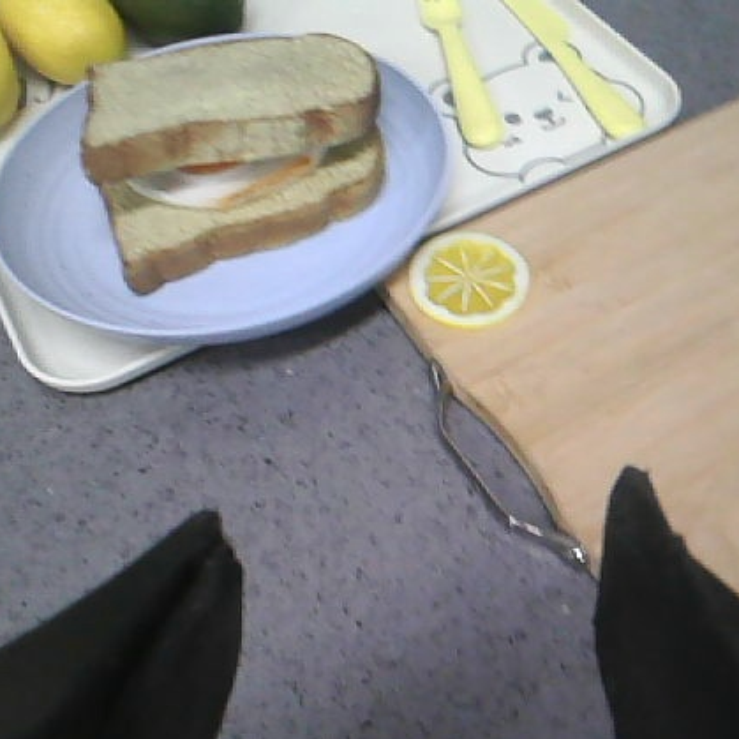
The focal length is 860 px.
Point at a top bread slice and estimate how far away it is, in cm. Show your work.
Position in the image: (283, 96)
Opposite edges: (85, 124), (378, 80)
Apparent size = √((378 - 85)² + (124 - 80)²) = 296 px
Physical size ≈ 13.7 cm
Depth = focal length × physical size / apparent size = 860 × 13.7 / 296 = 39.8 cm
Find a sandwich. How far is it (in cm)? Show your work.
Position in the image: (228, 149)
Opposite edges: (99, 187), (379, 89)
Apparent size = √((379 - 99)² + (187 - 89)²) = 297 px
Physical size ≈ 14.7 cm
Depth = focal length × physical size / apparent size = 860 × 14.7 / 297 = 42.6 cm
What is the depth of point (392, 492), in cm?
36.9
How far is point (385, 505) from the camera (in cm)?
36.6
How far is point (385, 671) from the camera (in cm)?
32.8
